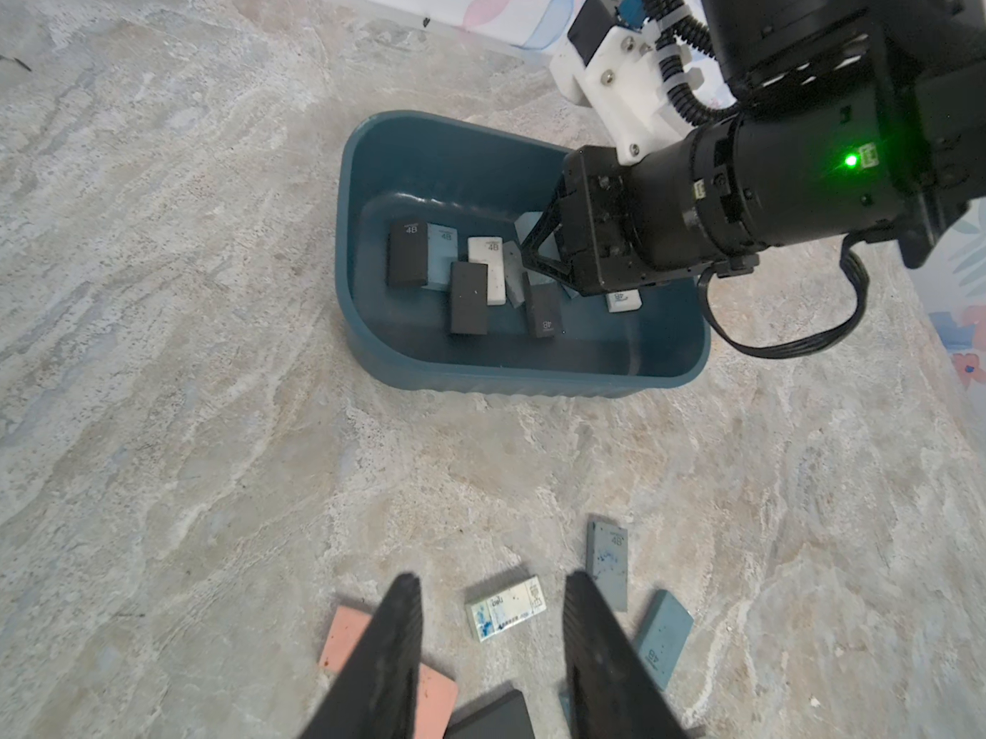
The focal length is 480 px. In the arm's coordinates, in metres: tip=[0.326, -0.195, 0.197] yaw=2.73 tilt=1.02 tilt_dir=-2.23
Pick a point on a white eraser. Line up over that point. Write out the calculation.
White eraser: pixel (484, 246)
Where the gripper would land: (361, 595)
Gap right in the picture ≈ 0.055 m
Gap up in the picture ≈ 0.202 m
Picture right, in the arm's axes = (cos(yaw), sin(yaw)) = (cos(2.73), sin(2.73)) = (-0.916, 0.400)
Picture up, in the arm's axes = (-sin(yaw), cos(yaw)) = (-0.400, -0.916)
Move = gap right · picture right + gap up · picture up = 0.055 · (-0.916, 0.400) + 0.202 · (-0.400, -0.916) = (-0.131, -0.163) m
Target = tip + move = (0.326, -0.195) + (-0.131, -0.163) = (0.195, -0.358) m
Distance to move = √((-0.131)² + (-0.163)²) = 0.209 m
Lined up before the move (within 0.02 m)? 0.209 ≥ 0.02, so no
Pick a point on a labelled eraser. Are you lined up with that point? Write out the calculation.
Labelled eraser: pixel (408, 240)
Where the gripper would land: (361, 595)
Gap right in the picture ≈ 0.002 m
Gap up in the picture ≈ 0.194 m
Picture right, in the arm's axes = (cos(yaw), sin(yaw)) = (cos(2.73), sin(2.73)) = (-0.916, 0.400)
Picture up, in the arm's axes = (-sin(yaw), cos(yaw)) = (-0.400, -0.916)
Move = gap right · picture right + gap up · picture up = 0.002 · (-0.916, 0.400) + 0.194 · (-0.400, -0.916) = (-0.079, -0.177) m
Target = tip + move = (0.326, -0.195) + (-0.079, -0.177) = (0.247, -0.372) m
Distance to move = √((-0.079)² + (-0.177)²) = 0.194 m
Lined up (within 0.02 m)? 0.194 ≥ 0.02, so no
